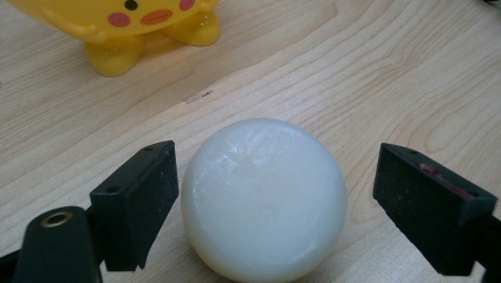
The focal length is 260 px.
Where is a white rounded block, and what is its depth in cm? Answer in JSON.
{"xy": [264, 192], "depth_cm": 9.6}
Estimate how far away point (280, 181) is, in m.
0.098
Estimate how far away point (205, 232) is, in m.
0.091
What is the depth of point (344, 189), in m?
0.101
